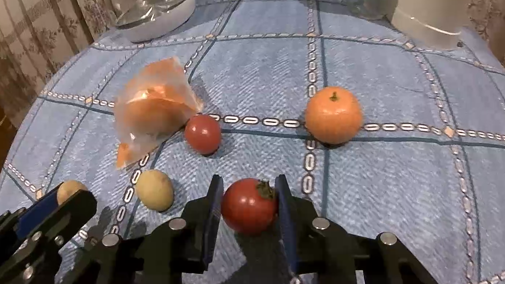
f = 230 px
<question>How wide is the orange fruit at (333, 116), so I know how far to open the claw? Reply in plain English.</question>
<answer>The true width of the orange fruit at (333, 116) is 3.9 cm.</answer>
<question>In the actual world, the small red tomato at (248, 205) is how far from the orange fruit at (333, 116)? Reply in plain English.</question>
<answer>Between the small red tomato at (248, 205) and the orange fruit at (333, 116), the distance is 7.6 cm.</answer>
